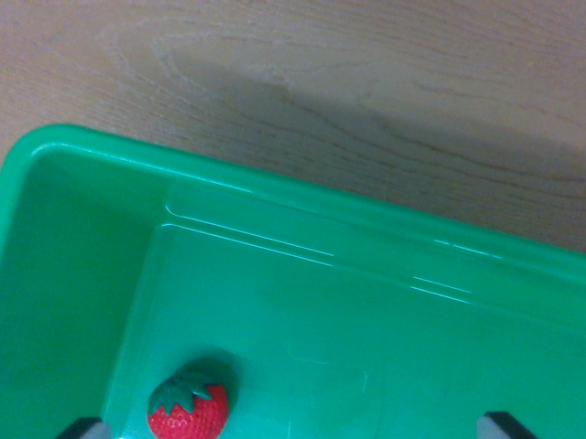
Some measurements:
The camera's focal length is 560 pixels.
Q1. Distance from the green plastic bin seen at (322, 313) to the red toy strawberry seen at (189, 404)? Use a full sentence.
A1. From the red toy strawberry seen at (189, 404) to the green plastic bin seen at (322, 313) it is 0.096 m.

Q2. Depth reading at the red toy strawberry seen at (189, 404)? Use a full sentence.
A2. In this image, the depth of the red toy strawberry seen at (189, 404) is roughly 0.313 m.

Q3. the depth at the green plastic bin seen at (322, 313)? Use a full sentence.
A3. The picture puts the green plastic bin seen at (322, 313) at a depth of 0.352 m.

